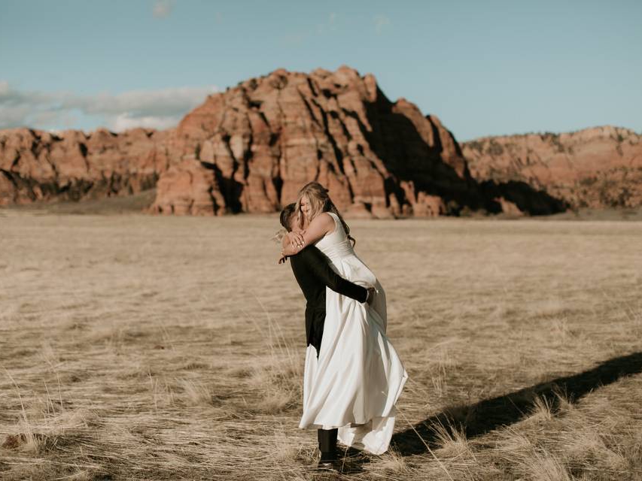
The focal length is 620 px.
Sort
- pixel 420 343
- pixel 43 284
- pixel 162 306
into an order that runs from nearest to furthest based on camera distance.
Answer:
pixel 420 343 < pixel 162 306 < pixel 43 284

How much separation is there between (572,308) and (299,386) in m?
7.98

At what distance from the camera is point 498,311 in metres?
12.3

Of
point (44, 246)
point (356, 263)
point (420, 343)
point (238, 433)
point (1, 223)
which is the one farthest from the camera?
point (1, 223)

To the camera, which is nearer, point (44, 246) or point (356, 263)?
point (356, 263)

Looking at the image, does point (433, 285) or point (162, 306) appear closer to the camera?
point (162, 306)

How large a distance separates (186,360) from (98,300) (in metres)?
6.24

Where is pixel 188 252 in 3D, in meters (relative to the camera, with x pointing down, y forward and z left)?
(0.56, 29.24, 6.30)

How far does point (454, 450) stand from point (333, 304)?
5.47 feet

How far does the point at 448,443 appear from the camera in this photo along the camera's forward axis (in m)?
5.00

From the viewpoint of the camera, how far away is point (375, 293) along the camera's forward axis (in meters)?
4.51

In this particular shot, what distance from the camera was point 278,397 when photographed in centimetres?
634

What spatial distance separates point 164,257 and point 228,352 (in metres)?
18.0

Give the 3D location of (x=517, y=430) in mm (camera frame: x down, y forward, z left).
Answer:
(1692, 5526, -1747)

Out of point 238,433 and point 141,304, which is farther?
point 141,304

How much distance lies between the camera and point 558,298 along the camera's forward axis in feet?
46.3

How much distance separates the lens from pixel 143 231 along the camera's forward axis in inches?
2023

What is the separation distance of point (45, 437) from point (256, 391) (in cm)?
235

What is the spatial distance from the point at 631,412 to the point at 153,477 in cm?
449

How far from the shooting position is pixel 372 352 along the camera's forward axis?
4.38 meters

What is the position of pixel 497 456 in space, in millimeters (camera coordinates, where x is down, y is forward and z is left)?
(1707, 4894, -1388)

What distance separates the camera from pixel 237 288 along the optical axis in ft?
53.5

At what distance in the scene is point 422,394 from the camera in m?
6.77
